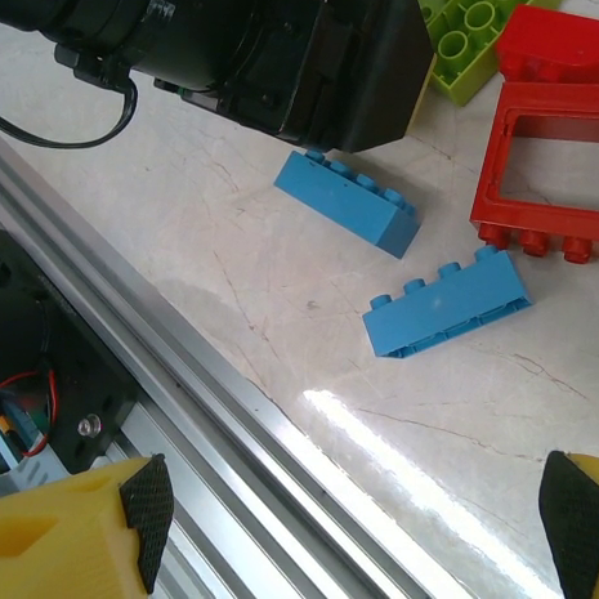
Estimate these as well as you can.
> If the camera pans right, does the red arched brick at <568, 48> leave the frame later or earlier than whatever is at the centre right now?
Later
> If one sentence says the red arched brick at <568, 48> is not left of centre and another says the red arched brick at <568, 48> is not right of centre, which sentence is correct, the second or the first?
The first
